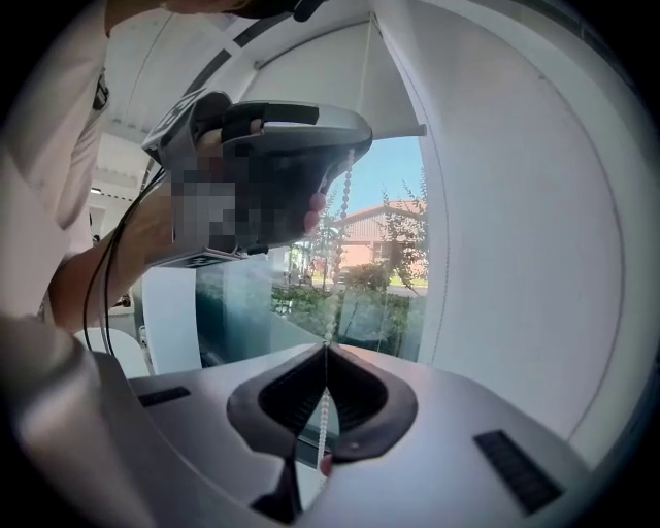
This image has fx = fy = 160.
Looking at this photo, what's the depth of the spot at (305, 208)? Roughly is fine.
13 centimeters

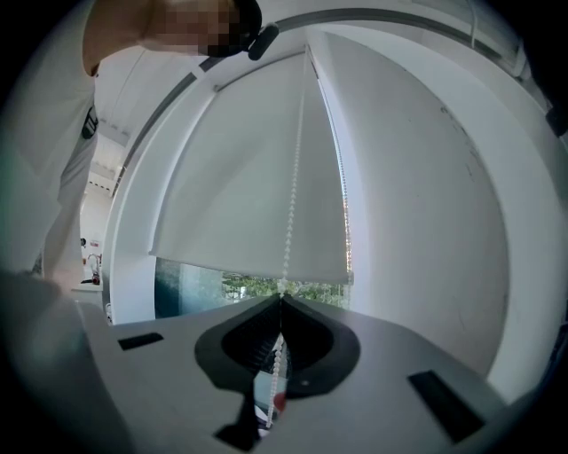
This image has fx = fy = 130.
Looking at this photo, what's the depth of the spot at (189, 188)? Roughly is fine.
41 centimeters

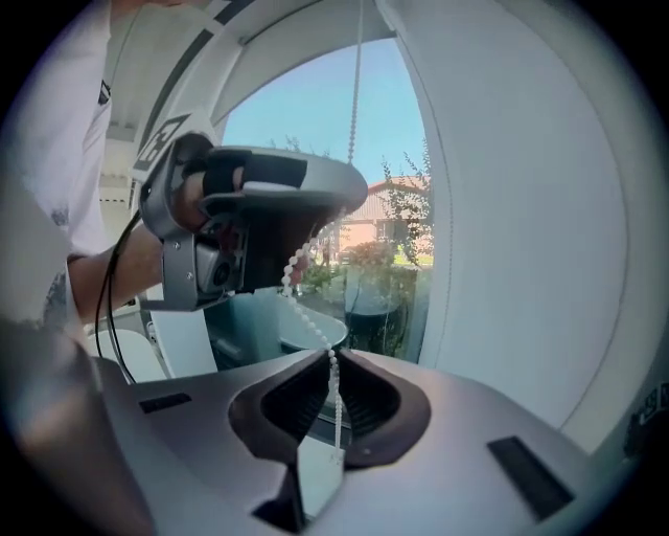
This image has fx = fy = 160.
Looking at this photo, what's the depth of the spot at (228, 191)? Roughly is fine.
10 centimeters

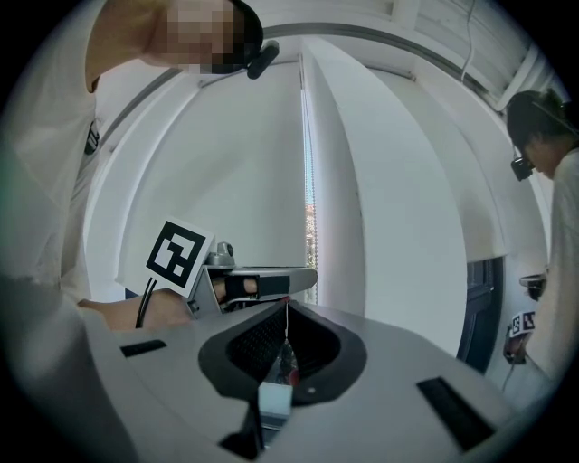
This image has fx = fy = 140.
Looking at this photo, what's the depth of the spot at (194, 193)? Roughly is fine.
34 centimeters

